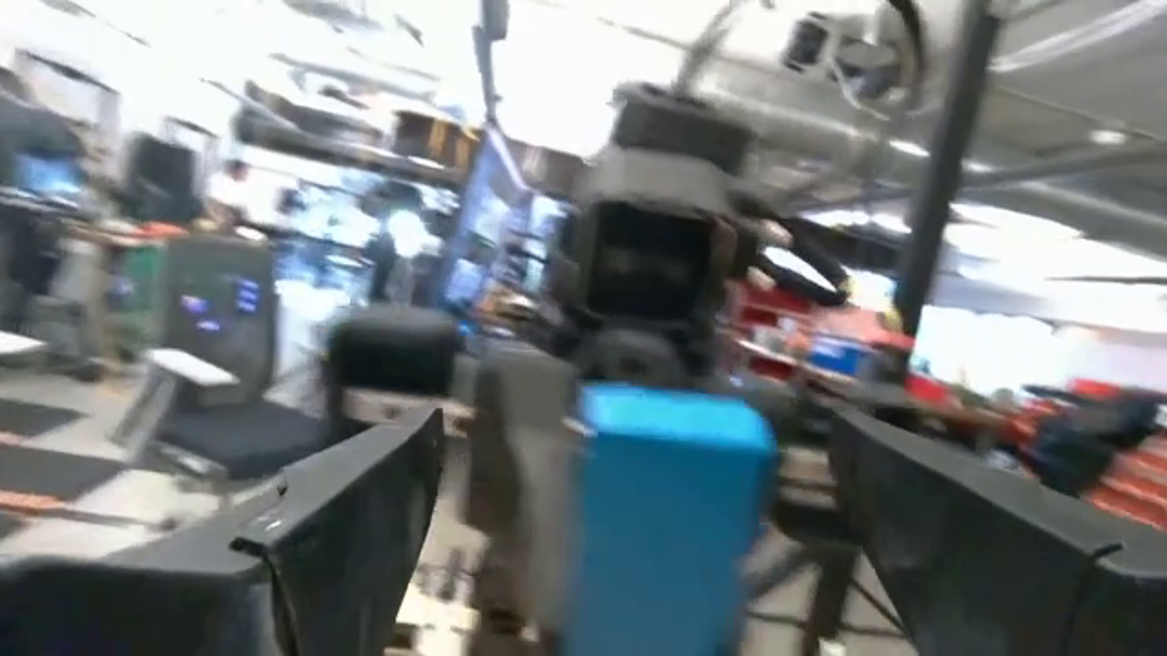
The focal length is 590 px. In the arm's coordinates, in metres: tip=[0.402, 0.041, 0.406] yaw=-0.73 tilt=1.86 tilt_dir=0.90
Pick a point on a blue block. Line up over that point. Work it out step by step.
Blue block: at (682, 452)
Spot straight below the gripper: (642, 436)
Gap right in the image: about 0.005 m
Gap up in the image: about -0.014 m
Image right, in the arm's axes = (cos(yaw), sin(yaw)) = (cos(-0.73), sin(-0.73)) = (0.745, -0.667)
Image up, in the arm's axes = (-sin(yaw), cos(yaw)) = (0.667, 0.745)
Move = gap right * image right + gap up * image up = 0.005 * (0.745, -0.667) + (-0.014) * (0.667, 0.745) = (-0.006, -0.014) m
Goal = tip + move = (0.402, 0.041) + (-0.006, -0.014) = (0.396, 0.027) m
Distance to move = sqrt((-0.006)^2 + (-0.014)^2) = 0.015 m
Already lined up (within 0.02 m)? 0.015 < 0.02, so yes
